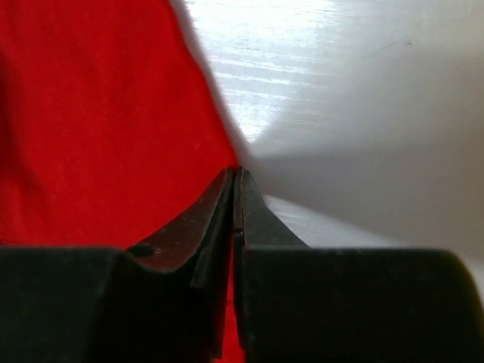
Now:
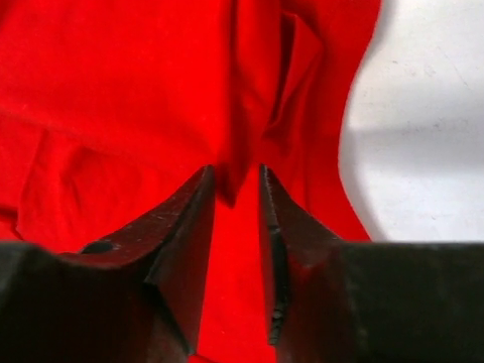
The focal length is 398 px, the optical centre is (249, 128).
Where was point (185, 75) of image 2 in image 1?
out of view
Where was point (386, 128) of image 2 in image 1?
out of view
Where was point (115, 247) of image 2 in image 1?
on the gripper
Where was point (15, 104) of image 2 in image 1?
out of view
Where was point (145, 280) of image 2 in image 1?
on the gripper
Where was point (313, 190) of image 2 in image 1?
out of view
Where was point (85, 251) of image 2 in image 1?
on the gripper
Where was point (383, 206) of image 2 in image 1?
out of view
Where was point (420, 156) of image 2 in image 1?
out of view
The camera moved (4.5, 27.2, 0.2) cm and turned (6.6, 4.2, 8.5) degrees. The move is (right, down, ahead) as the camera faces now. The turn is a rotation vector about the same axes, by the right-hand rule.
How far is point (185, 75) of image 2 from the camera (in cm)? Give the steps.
Same point in image 1: out of view, so can't triangulate
Depth ≈ 18.0 cm
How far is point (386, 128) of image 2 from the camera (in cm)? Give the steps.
Same point in image 1: out of view, so can't triangulate
Depth ≈ 18.2 cm
